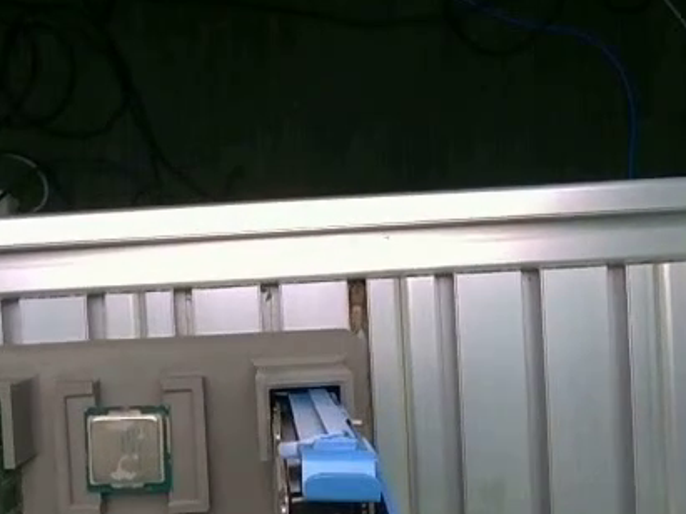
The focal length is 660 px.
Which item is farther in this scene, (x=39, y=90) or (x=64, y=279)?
(x=39, y=90)

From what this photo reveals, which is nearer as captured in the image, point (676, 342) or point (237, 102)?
point (676, 342)

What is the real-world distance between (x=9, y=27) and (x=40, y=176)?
264 mm

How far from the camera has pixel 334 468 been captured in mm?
139

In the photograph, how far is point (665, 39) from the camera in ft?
3.946

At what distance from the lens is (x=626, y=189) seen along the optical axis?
31.4 cm

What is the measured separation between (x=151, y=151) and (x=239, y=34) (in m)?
0.250

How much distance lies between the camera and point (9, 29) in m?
1.108

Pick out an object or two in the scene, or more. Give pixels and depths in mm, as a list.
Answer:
- disk (322, 461): 142 mm
- processor chip (127, 449): 269 mm
- grey fixture tray (231, 361): 288 mm

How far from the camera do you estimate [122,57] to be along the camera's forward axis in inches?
44.01

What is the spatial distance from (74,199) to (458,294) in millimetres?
955

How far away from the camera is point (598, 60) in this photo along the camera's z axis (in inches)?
46.86

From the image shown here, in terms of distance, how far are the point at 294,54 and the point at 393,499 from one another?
96.4 cm

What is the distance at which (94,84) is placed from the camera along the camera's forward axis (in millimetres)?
1113

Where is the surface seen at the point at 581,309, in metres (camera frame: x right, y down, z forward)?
(0.109, 0.024, 0.312)

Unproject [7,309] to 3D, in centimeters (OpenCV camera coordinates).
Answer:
(-15.3, 2.4, 28.7)

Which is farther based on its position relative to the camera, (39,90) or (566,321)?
(39,90)

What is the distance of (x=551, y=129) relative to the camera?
1178 mm
